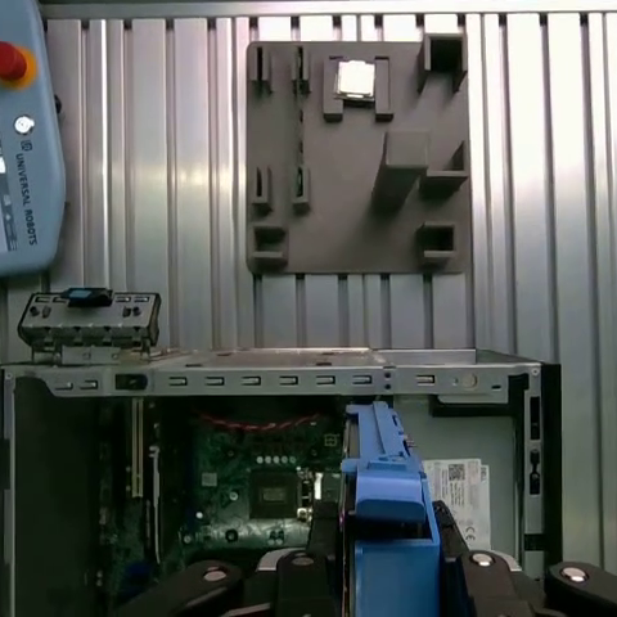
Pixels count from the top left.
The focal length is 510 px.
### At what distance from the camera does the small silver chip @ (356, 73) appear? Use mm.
459 millimeters

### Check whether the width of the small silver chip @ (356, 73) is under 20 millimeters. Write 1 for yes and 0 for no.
0

